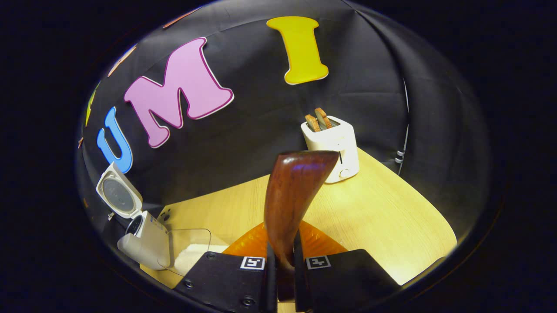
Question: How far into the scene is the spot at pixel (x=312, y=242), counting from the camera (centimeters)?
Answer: 9.1 cm

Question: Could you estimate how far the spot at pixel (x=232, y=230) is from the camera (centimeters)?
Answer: 35.0 cm

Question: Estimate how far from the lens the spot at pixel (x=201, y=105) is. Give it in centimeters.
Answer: 32.7 cm

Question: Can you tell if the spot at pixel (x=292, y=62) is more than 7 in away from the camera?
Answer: yes

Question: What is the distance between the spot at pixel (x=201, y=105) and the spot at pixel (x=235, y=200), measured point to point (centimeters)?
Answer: 38.5 cm

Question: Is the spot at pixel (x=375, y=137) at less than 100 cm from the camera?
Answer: yes

